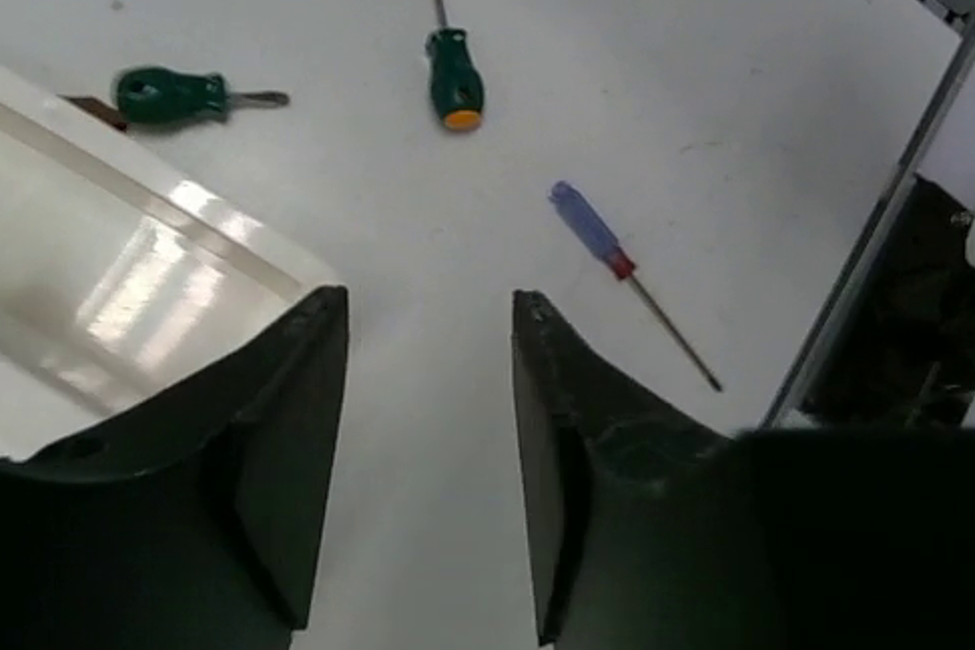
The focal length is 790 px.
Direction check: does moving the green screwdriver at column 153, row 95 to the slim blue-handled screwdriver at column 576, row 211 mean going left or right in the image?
right
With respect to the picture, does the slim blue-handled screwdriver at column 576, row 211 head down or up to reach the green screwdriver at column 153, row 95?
up
